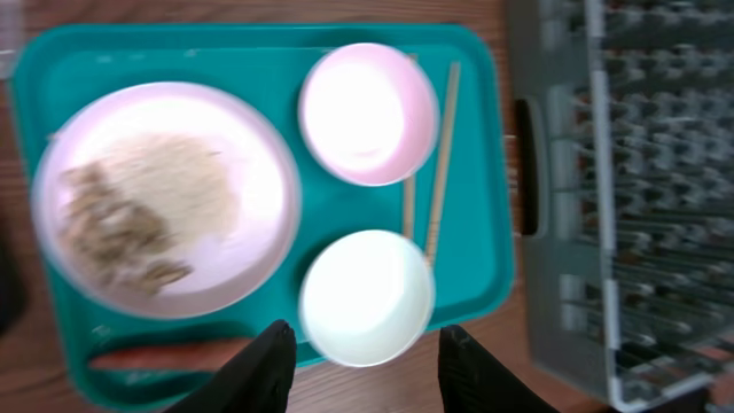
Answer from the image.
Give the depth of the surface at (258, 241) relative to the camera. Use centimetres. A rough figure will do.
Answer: Approx. 33 cm
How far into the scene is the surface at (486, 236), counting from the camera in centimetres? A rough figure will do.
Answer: Approx. 41 cm
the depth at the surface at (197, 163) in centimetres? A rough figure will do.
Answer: Approx. 31 cm
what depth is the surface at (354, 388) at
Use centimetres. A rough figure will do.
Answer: Approx. 37 cm
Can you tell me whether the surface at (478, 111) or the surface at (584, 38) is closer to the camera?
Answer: The surface at (584, 38)
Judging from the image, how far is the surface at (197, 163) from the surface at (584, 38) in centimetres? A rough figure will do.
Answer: Approx. 35 cm
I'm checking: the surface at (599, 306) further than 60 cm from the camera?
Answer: No
